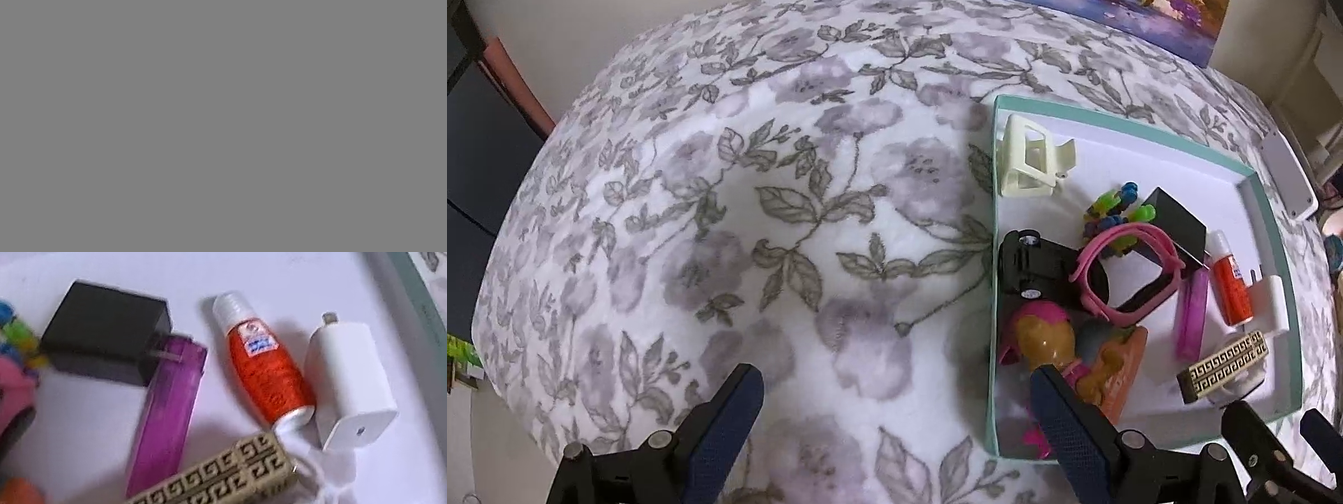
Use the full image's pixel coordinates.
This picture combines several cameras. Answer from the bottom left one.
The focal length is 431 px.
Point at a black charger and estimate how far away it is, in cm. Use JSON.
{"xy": [106, 340], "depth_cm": 18.3}
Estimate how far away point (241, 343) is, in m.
0.192
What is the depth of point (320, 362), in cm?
17.1
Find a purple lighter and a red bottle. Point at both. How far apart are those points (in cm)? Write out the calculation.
Purple lighter: at (165, 413), depth ≈ 19.1 cm
Red bottle: at (266, 368), depth ≈ 18.6 cm
Difference in the image plane ≈ 4.9 cm
Depth difference = 19.1 − 18.6 = 0.5 cm
Distance = √(difference in the image plane² + depth difference²) = √(4.9² + 0.5²) = 4.9 cm
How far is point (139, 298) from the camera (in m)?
0.192
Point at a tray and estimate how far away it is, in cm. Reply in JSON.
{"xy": [430, 332], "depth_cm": 19.7}
